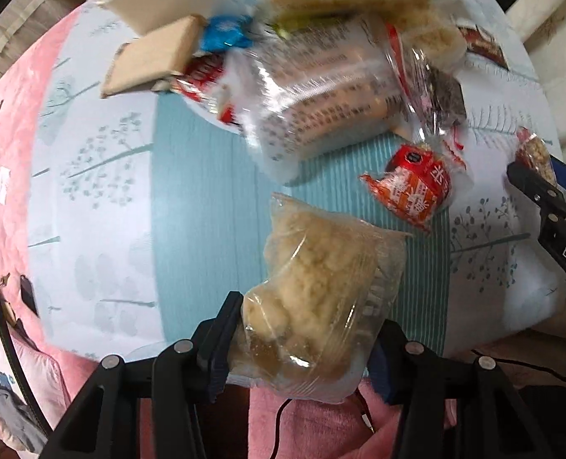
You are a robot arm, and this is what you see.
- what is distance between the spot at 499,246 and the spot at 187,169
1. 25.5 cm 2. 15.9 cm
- 1
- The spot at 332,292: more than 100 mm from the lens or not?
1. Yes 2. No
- 2
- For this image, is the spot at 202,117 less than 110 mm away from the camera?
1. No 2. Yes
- 1
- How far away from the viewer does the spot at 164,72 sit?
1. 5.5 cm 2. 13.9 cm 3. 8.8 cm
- 2
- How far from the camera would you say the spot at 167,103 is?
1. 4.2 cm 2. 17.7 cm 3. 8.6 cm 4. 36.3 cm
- 2
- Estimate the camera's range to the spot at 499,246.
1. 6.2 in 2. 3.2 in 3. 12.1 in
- 1
